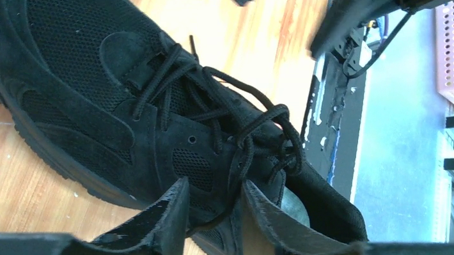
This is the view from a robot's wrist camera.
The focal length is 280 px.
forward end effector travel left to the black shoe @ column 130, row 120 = 2cm
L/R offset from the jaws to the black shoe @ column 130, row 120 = 4cm to the left
